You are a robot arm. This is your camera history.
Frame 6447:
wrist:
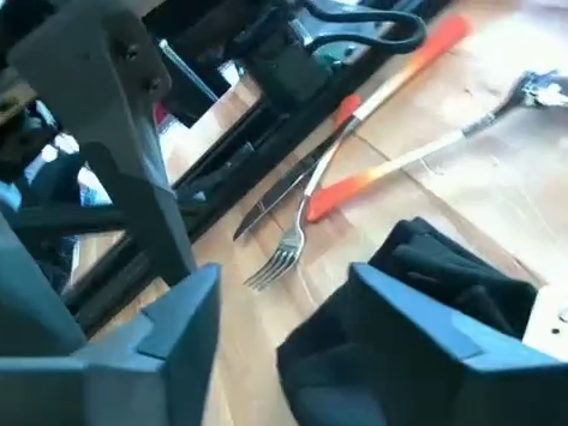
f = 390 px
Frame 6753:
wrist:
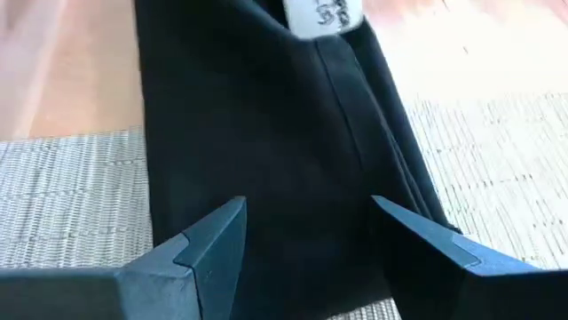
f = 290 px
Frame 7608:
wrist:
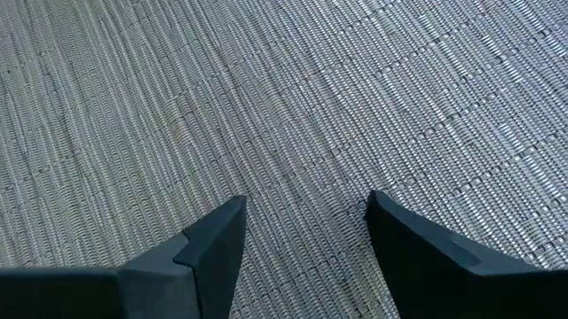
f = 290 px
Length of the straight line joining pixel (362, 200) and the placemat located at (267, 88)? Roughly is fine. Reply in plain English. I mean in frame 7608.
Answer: I'd say 6 cm.
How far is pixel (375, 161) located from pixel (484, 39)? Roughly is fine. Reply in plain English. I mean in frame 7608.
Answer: Approximately 7 cm.
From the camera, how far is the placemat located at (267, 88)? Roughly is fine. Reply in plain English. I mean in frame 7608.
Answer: About 13 cm.
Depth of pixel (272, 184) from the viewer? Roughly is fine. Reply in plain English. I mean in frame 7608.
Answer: I'd estimate 12 cm.
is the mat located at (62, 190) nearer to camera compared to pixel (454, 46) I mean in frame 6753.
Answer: yes
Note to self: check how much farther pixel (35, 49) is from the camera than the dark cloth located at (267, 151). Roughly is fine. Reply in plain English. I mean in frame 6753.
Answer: The gap is 4 cm.
